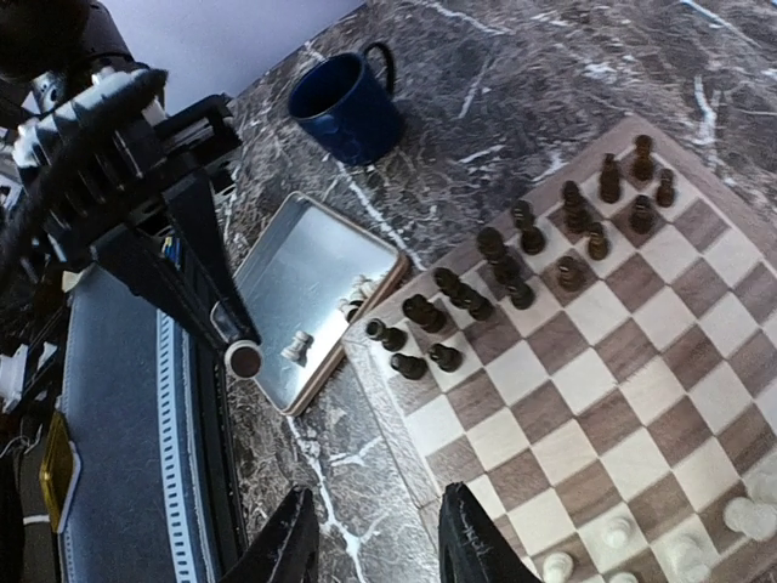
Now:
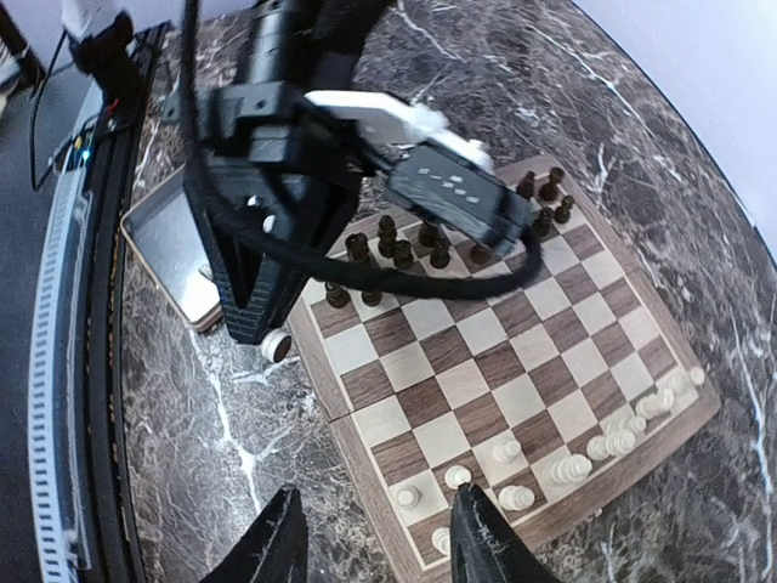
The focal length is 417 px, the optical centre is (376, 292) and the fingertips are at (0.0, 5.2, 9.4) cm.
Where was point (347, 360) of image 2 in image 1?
[431, 438]
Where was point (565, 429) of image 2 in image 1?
[695, 493]
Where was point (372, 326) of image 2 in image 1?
[454, 395]
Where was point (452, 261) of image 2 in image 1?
[538, 296]
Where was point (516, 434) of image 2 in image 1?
[632, 507]
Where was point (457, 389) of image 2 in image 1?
[557, 460]
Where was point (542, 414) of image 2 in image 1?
[665, 478]
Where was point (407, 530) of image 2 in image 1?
out of view
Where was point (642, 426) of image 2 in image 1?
out of view
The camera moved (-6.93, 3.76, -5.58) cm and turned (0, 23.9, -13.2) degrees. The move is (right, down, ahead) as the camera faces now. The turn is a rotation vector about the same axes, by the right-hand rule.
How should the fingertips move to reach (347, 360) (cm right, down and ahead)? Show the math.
In image 1: (431, 438)
Lens distortion: small
Without the rotation = (431, 438) rotated by (0, -23.9, 13.2) degrees = (217, 434)
Shift in x = 217 - 347 = -130 px
Pixels from centre = 217 - 376 = -159 px
Depth = (focal length * move right - pixels from centre * move ahead) / shift = (417 * (-6.93) - (-159) * (-5.58)) / (-130) = (-2889.81 - 887.22) / (-130) = -3777.03 / (-130) = 29.1 cm
Right of the camera = (x - centre x) * depth / focal length = (347 - 376) * 29.1 / 417 = -2.0 cm
Down from the camera = (y - centre y) * depth / focal length = (360 - 292) * 29.1 / 417 = 4.7 cm
Offset = (right, down, depth) - fingertips = (-2.0, 4.7, 29.1) - (0.0, 5.2, 9.4) = (-2.0, -0.5, 19.7) cm
If I closed now, would that point be between the fingertips? no
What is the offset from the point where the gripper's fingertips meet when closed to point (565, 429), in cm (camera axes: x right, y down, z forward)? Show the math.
In image 1: (695, 493)
Lens distortion: too large to triangulate
Depth ~ 26.2 cm
Right of the camera ~ 13.2 cm
Down from the camera ~ 9.6 cm
Offset = (right, down, depth) - fingertips = (13.2, 9.6, 26.2) - (0.0, 5.2, 9.4) = (13.2, 4.4, 16.8) cm
If I closed now, would that point be between the fingertips? no
